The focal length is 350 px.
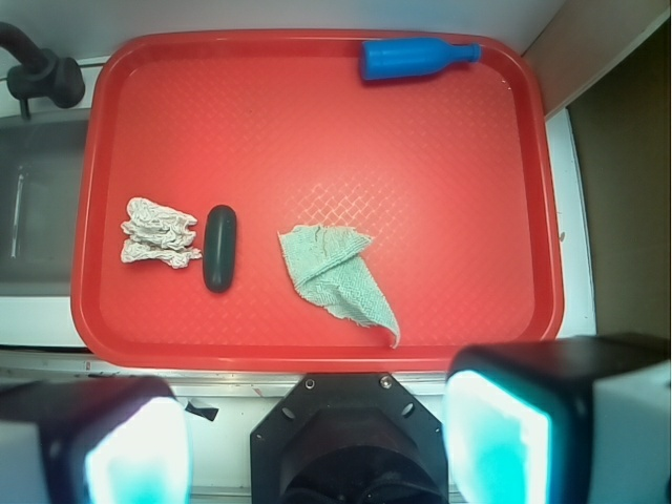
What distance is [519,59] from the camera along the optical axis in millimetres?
318

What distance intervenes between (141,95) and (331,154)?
0.636 ft

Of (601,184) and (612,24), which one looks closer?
(612,24)

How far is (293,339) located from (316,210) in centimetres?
11.4

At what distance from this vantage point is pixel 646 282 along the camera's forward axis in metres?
0.26

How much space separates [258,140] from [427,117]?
0.16 metres

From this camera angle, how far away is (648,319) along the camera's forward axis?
0.837 ft

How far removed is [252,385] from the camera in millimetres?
287

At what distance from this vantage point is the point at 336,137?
318mm

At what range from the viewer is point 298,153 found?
0.32 meters

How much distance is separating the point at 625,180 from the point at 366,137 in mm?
226

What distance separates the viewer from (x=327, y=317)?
29.5cm

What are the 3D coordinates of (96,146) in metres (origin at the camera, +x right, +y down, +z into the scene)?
(-0.205, -0.102, 0.306)

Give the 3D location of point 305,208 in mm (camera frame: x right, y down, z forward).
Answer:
(-13, -43, 308)

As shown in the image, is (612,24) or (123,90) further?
(123,90)

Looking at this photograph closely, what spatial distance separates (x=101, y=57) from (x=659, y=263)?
54.3 cm

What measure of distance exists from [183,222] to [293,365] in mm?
154

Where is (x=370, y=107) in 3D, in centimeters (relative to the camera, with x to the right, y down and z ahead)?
(4.8, -14.0, 32.2)

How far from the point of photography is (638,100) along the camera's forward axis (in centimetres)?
24.6

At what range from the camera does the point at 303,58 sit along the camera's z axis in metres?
0.33
